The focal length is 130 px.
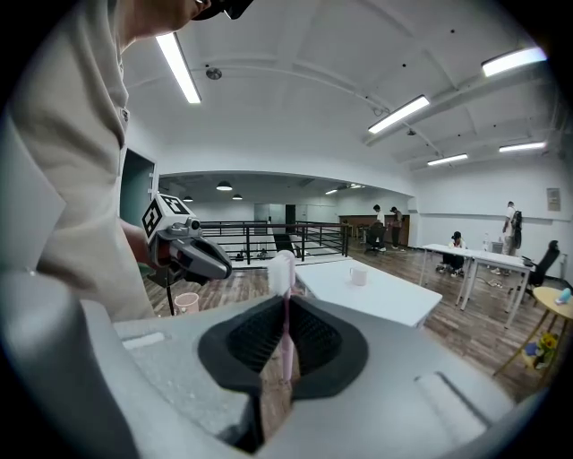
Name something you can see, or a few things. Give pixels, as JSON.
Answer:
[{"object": "toothbrush", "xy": [281, 276]}]

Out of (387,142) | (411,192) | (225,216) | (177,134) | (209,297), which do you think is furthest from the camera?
(225,216)

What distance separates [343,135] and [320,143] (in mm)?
792

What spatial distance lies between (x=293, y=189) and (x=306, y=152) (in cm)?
319.2

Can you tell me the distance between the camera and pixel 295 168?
286.1 centimetres

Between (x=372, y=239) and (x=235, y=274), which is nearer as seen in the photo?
(x=235, y=274)

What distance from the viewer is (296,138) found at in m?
2.778

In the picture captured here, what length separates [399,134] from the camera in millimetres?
2530

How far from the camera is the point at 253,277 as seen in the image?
2.379 m

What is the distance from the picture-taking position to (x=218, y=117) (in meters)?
2.287

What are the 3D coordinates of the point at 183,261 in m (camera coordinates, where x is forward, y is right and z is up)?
(0.160, -0.149, -0.048)

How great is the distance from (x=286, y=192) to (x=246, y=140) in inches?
143.11

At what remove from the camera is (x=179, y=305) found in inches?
40.20

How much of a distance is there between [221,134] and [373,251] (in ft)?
18.376

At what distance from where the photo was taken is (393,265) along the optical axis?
2.803 meters

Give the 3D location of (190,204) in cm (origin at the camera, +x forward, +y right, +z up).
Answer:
(555.1, -466.5, 107.9)

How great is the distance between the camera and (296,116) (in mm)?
2666

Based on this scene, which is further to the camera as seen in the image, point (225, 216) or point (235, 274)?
point (225, 216)
